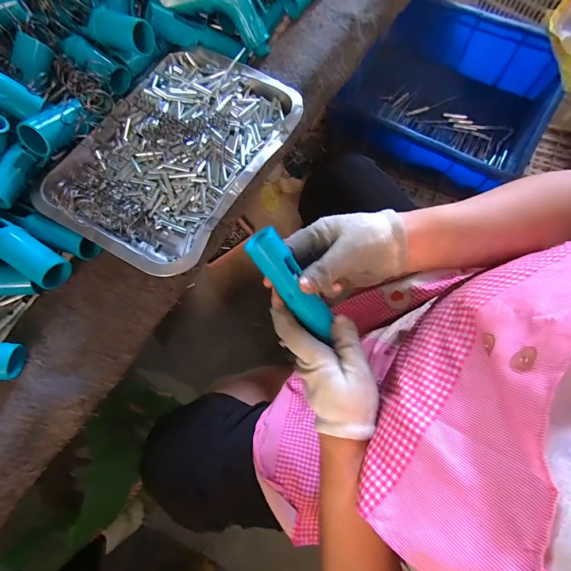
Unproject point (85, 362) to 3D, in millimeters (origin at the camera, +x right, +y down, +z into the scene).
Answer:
(-189, 72, 301)

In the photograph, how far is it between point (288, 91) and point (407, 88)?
1.819 ft

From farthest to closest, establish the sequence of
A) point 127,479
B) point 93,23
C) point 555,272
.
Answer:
point 127,479
point 93,23
point 555,272

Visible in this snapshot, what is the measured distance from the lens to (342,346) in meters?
0.279

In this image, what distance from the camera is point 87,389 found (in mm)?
301

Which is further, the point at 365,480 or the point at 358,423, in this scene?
the point at 358,423

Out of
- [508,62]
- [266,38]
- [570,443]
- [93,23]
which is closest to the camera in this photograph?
[570,443]

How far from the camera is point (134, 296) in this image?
0.320m

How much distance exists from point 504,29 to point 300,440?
2.759 feet

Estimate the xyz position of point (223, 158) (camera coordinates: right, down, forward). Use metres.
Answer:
(-0.064, -0.131, 0.330)

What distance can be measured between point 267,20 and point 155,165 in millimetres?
289

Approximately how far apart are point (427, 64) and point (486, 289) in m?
0.738

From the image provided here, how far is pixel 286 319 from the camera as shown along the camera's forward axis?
0.277 meters

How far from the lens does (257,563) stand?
30.03 inches

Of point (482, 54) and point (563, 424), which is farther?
point (482, 54)

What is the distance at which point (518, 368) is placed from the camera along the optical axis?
18.4 centimetres

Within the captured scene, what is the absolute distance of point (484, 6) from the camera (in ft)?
3.606

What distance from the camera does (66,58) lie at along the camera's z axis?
1.075 ft

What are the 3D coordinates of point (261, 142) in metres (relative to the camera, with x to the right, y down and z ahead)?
(-0.026, -0.152, 0.341)

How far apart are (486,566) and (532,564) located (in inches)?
0.86

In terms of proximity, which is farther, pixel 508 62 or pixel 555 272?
pixel 508 62

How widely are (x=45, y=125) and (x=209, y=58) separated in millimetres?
192

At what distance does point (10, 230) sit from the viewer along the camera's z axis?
0.282m
